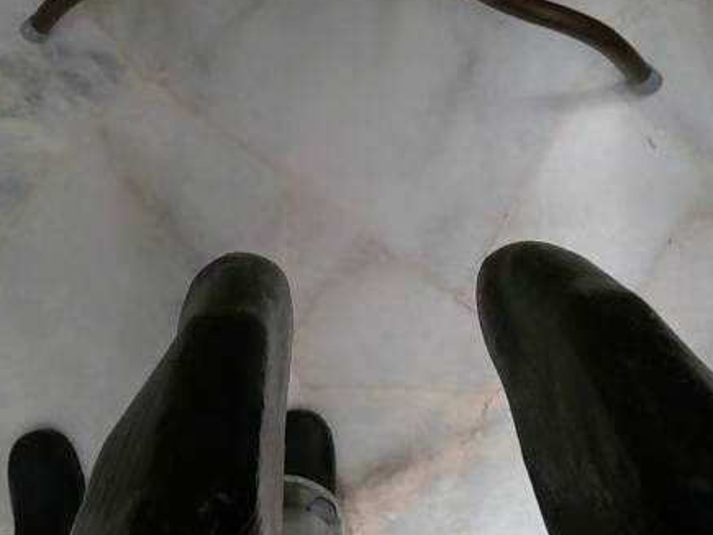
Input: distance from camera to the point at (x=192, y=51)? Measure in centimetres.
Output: 68.0
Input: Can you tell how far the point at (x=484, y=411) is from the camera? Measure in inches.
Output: 25.3
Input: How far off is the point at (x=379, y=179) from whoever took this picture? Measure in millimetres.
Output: 672
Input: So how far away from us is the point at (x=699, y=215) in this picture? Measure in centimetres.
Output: 68.2
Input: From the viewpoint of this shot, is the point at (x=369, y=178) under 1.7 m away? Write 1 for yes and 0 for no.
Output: 1
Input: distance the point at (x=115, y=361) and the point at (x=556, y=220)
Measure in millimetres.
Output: 465
